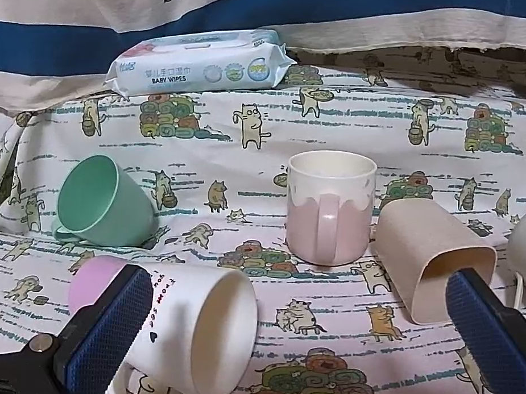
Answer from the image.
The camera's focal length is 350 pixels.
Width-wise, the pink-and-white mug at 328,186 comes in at 76 millimeters.
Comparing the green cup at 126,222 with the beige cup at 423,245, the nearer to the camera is the beige cup.
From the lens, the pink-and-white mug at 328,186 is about 291 millimeters away.
